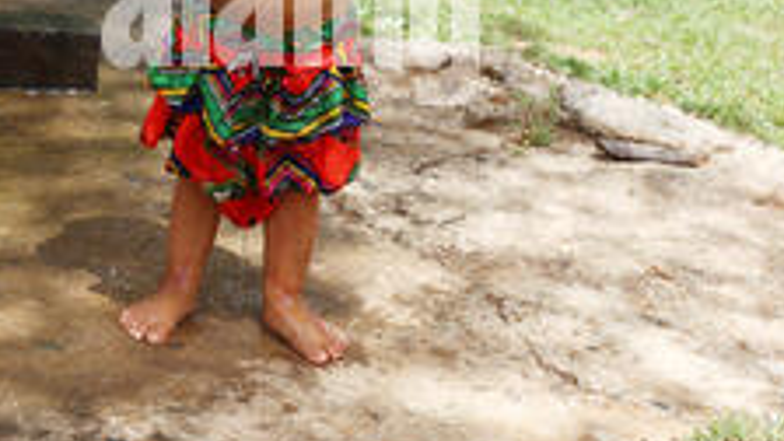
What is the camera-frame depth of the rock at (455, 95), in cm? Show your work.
Opposite edges: (410, 92), (510, 101)
Real span across the view ≈ 31.4 cm
Span in pixels = sqrt((510 - 410)^2 + (101 - 92)^2) = 100 px
Focal length ≈ 1430 px
Distance = focal length * real span / span in pixels = 1430 * 31.4 / 100 = 449.0 cm
